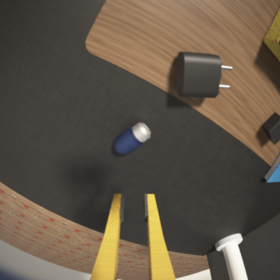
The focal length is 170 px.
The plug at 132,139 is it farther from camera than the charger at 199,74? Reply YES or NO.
YES
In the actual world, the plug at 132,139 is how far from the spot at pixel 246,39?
~0.160 m
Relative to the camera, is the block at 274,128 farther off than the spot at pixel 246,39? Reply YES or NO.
YES
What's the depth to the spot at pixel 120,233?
~0.323 m
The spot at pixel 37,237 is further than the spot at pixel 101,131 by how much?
~1.636 m
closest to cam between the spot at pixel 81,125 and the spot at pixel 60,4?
the spot at pixel 60,4
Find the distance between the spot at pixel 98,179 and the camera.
~0.224 m
